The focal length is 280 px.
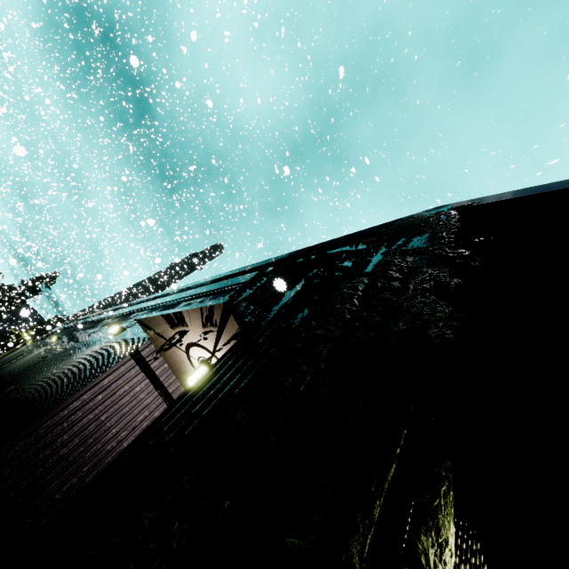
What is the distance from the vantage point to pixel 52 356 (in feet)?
32.5

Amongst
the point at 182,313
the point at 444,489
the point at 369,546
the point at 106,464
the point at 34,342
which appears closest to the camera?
the point at 369,546

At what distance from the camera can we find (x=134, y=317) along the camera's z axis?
10203mm

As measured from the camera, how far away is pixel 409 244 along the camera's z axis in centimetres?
336

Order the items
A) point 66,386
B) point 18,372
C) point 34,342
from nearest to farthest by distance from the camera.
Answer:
1. point 66,386
2. point 18,372
3. point 34,342

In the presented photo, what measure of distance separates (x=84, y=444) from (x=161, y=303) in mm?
5315

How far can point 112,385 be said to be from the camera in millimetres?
5148

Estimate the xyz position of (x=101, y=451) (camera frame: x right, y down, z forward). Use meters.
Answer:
(-3.14, 2.86, 4.88)

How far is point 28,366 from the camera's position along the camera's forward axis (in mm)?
10180

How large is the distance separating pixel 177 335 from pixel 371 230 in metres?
3.81

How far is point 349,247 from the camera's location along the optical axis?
5.06 m

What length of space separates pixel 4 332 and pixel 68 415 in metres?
67.8

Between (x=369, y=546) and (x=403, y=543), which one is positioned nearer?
(x=369, y=546)

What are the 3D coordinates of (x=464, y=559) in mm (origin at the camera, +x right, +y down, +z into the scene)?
(1738, 2656, 2746)

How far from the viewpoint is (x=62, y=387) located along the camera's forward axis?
18.1 ft

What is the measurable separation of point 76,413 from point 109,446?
83 cm

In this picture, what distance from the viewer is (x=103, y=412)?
499 centimetres

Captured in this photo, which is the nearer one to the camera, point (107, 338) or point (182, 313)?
point (182, 313)

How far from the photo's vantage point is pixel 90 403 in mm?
4871

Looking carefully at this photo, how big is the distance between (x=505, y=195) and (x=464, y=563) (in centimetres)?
397

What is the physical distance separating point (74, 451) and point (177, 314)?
9.29 ft

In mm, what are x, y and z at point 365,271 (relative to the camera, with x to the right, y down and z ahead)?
(918, -145, 3209)

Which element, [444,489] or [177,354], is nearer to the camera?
[444,489]
